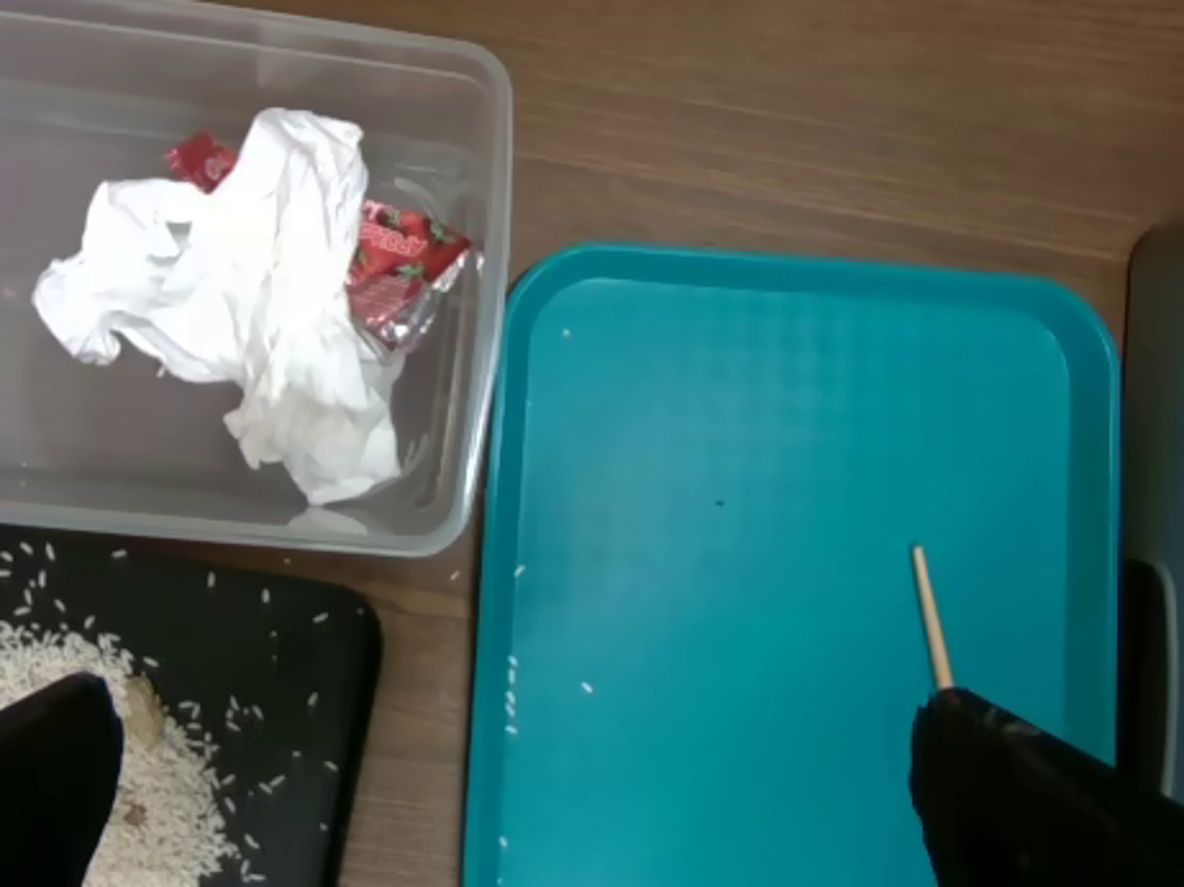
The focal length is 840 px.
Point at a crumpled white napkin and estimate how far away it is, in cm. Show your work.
Pixel: (252, 298)
Edge pixels: (126, 182), (401, 361)
Apparent size = √((401 - 126)² + (361 - 182)²) = 328 px
Physical size ≈ 13.6 cm
Distance = focal length · physical size / apparent size = 840 · 13.6 / 328 = 34.8 cm
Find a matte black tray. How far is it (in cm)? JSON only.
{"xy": [288, 708], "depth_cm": 37.4}
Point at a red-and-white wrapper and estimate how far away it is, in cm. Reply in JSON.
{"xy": [395, 247], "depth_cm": 36.4}
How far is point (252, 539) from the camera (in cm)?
35.5
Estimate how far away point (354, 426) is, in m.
0.351
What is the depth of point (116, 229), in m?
0.353
